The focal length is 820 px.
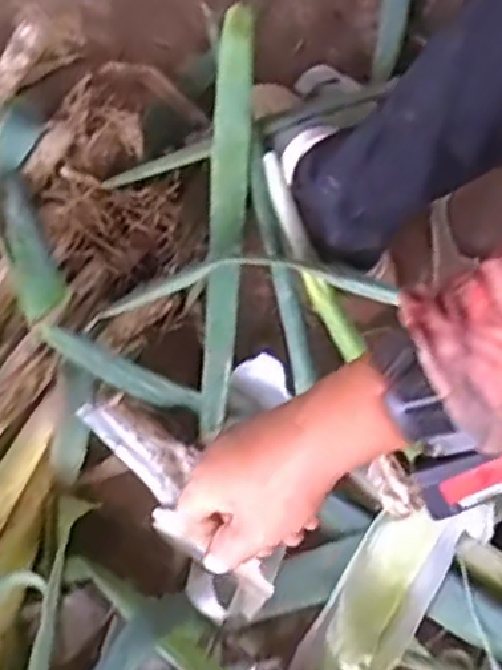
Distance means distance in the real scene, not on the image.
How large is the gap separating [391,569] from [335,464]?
274mm

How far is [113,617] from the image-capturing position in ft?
2.079

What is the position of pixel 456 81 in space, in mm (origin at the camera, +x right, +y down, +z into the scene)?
(135, -167, 536)

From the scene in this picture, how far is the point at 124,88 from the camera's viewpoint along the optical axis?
0.832m

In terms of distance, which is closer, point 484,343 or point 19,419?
point 484,343

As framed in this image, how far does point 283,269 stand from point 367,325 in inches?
3.85

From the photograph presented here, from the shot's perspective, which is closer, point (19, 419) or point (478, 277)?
point (478, 277)

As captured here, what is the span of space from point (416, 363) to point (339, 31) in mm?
709

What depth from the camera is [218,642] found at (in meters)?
0.632

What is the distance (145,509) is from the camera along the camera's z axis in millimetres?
669

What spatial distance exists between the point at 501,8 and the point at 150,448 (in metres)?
0.415

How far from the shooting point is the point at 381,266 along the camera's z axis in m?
0.750

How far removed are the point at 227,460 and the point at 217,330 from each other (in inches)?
11.81

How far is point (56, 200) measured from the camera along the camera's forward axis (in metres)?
0.692

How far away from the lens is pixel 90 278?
68.8 centimetres

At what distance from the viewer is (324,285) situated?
71.6 cm

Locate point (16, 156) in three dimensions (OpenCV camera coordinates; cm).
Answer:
(-19.9, -15.2, 68.2)

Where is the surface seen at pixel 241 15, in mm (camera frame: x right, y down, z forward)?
(-9, -302, 760)

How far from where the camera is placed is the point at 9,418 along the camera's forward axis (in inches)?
24.65

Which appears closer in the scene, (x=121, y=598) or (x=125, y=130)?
(x=121, y=598)

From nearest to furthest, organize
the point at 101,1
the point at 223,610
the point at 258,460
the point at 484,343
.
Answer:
1. the point at 484,343
2. the point at 258,460
3. the point at 223,610
4. the point at 101,1

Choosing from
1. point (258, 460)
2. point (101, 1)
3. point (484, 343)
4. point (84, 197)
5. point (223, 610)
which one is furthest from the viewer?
point (101, 1)

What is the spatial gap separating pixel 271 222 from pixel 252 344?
115 mm
